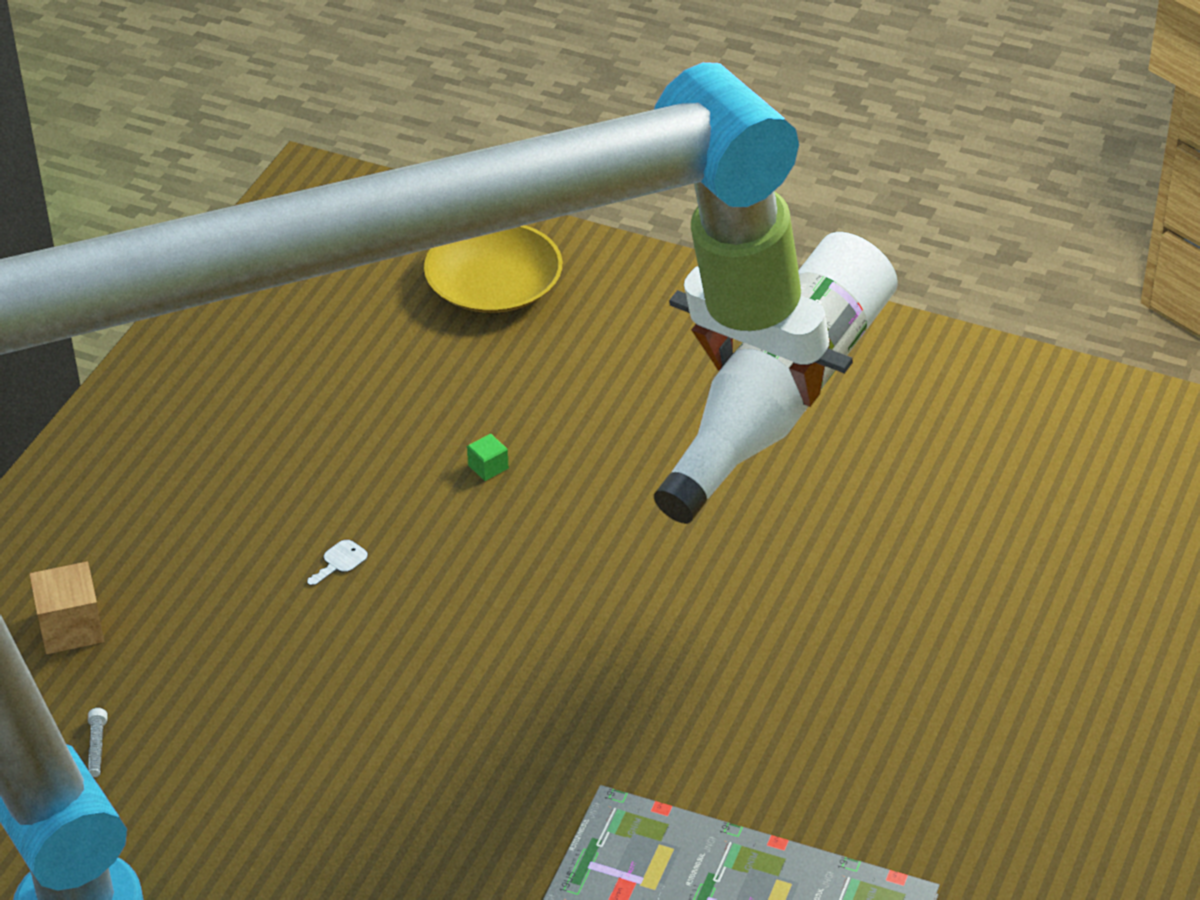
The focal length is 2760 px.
Input: Given 1 m, is the block seen at (67, 607) nearer the camera than that?
Output: No.
Input: In this image, which is closer: the spot at pixel (1013, 250) or the cube seen at (487, 457)? Tell me briefly.
Output: The cube seen at (487, 457) is in front.
Input: what is distance of the bolt seen at (96, 739) to the camera
Tell me briefly.
Output: It's about 1.84 m away.
Input: How far is it from the cube seen at (487, 457) over to the spot at pixel (677, 123)? Tell me briefly.
Output: About 0.49 m.
Input: Which object lies further away from the lens, the key seen at (340, 560) or the spot at pixel (40, 846)? Tell me briefly.
Output: The key seen at (340, 560) lies farther out.
Input: At what distance from the camera does the spot at pixel (677, 123) appear? Tell me briefly.
Output: Its depth is about 1.59 m.
Input: Roughly how far is the key seen at (340, 560) from the spot at pixel (61, 716) in the actual scene? Tell me briefly.
Output: Straight line: 0.23 m.
Input: Is it the case that the spot at pixel (61, 716) is closer to the camera than the spot at pixel (588, 101)?
Output: Yes.
